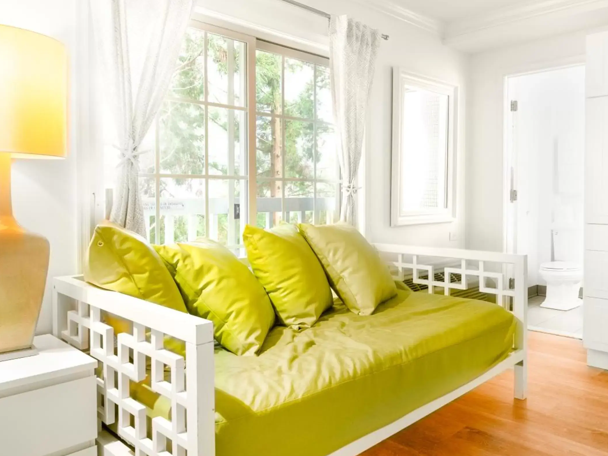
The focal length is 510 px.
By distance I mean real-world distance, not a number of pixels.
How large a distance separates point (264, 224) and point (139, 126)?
100 centimetres

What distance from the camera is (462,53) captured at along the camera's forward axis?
171 inches

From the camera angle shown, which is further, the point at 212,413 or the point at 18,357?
the point at 18,357

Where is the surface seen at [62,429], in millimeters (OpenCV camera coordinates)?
(-695, 582, 1514)

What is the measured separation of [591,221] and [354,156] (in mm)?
1547

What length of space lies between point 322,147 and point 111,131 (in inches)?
56.3

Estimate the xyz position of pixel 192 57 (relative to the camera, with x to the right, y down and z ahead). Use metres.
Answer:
(-0.55, -0.85, 2.59)

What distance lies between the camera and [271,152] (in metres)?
2.99

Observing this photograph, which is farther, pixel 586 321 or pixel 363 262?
pixel 586 321

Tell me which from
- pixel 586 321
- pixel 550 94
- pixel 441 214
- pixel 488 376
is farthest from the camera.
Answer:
pixel 550 94

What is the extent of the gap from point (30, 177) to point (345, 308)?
1.52 meters

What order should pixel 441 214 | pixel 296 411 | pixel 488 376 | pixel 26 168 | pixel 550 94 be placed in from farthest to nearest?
pixel 550 94 → pixel 441 214 → pixel 488 376 → pixel 26 168 → pixel 296 411

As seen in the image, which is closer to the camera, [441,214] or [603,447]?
[603,447]

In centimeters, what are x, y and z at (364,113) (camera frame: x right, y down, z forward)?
(39, -74, 326)

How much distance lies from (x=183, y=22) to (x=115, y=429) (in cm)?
170

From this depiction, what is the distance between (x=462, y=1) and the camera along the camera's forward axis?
3575 millimetres

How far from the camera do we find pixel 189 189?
2.61 m

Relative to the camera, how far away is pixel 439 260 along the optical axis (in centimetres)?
387

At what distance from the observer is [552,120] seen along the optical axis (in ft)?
17.0

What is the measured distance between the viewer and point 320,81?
10.7 ft

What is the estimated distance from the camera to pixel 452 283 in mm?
3296

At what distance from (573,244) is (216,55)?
4206 millimetres

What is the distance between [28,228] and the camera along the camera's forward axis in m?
2.02
